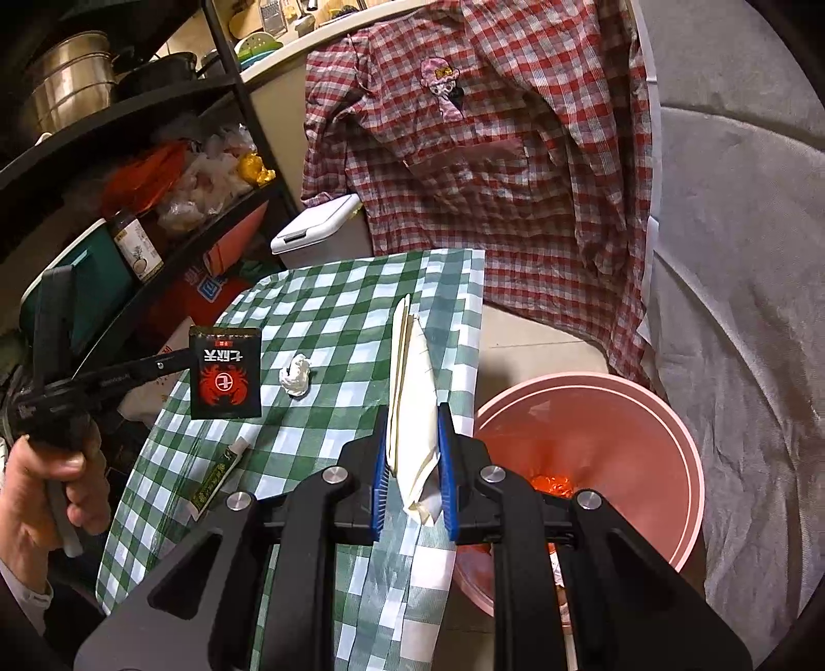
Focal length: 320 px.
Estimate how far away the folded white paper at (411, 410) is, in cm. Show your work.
Physical size ≈ 1.8 cm
Opposite edges: (389, 411), (438, 410)
Size in pixels = √((438 - 389)² + (411 - 410)²) = 49 px
Depth = focal length × physical size / size in pixels = 320 × 1.8 / 49 = 11.8 cm
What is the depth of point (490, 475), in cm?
7.5
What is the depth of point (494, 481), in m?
0.07
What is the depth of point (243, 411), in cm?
26.6
